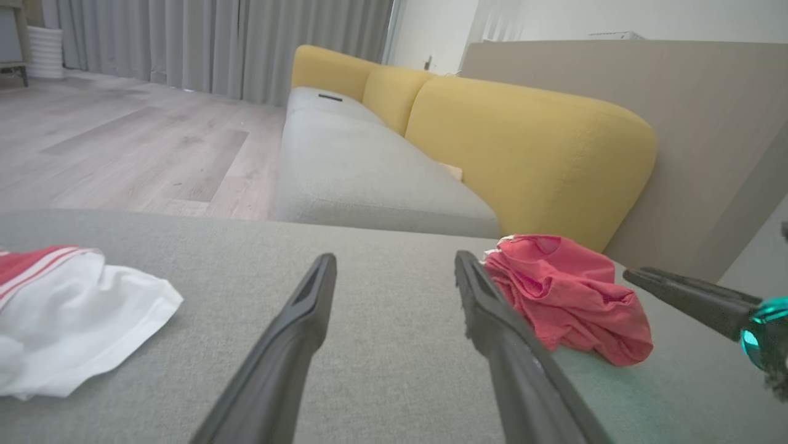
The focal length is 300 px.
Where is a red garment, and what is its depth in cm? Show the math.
Position in the image: (551, 275)
Edge pixels: (523, 235), (628, 364)
Span in pixels = √((628 - 523)² + (364 - 235)²) = 166 px
Actual span ≈ 17.0 cm
Distance = focal length · actual span / span in pixels = 300 · 17.0 / 166 = 30.7 cm
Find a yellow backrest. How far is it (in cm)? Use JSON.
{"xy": [551, 150], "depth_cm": 74.5}
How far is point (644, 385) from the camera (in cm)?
30.1
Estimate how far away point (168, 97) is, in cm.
251.9
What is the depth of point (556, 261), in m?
0.330
